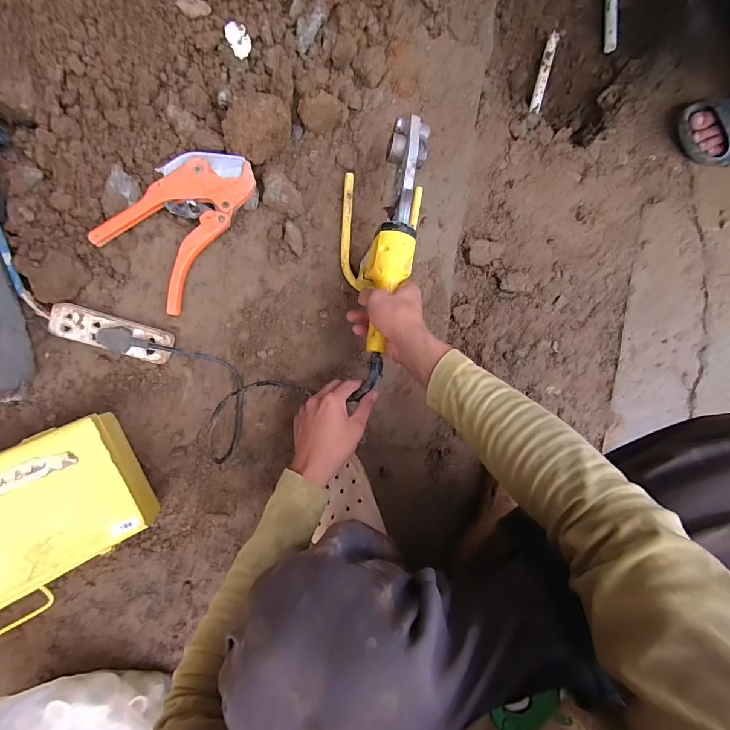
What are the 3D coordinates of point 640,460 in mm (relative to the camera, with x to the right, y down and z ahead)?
(256, 89, 358)

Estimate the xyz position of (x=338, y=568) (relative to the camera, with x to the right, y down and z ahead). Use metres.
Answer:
(-0.017, 0.124, 0.235)

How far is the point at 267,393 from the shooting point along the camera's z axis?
1.862ft

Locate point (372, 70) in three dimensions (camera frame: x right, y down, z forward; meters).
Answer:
(0.011, -0.433, 0.551)

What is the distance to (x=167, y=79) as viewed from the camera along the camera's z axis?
47.7 cm

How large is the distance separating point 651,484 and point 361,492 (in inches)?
13.69

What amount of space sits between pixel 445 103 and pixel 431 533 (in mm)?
683

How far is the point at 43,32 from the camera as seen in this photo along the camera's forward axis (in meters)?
0.423

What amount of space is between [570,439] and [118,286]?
553 millimetres

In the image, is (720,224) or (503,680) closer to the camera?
(503,680)

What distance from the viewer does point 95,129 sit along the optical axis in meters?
0.483

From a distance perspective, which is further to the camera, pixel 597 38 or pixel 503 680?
pixel 597 38

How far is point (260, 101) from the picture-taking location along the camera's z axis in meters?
0.478

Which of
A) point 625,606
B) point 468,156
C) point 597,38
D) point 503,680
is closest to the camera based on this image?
point 625,606

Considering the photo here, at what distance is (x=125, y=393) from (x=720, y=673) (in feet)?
2.051

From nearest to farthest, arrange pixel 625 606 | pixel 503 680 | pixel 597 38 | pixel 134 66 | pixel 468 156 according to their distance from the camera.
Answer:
pixel 625 606, pixel 503 680, pixel 134 66, pixel 468 156, pixel 597 38

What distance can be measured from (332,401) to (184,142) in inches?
16.19

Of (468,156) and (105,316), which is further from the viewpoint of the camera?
(468,156)

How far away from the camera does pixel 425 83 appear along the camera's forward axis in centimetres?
58.3

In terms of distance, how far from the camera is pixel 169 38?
0.467 metres

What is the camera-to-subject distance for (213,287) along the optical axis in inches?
20.87

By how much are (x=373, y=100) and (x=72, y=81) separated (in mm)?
391

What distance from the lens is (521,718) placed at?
239 millimetres
